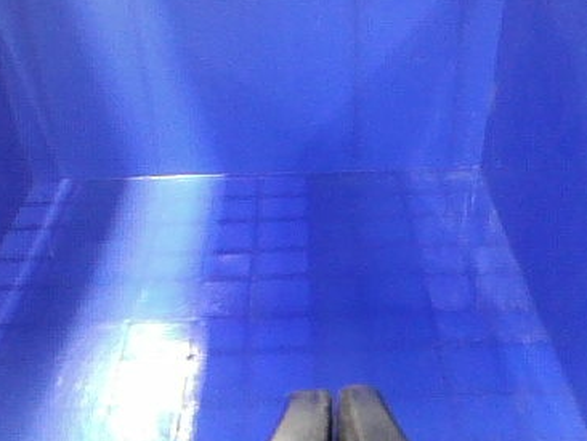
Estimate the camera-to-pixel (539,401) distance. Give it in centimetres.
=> about 37.1 cm
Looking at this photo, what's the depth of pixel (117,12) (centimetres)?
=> about 49.7 cm
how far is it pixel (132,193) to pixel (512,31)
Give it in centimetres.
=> about 26.7 cm
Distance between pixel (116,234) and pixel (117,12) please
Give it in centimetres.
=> about 13.7 cm
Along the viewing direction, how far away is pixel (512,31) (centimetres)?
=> about 46.9 cm
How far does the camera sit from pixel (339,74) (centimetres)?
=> about 51.7 cm
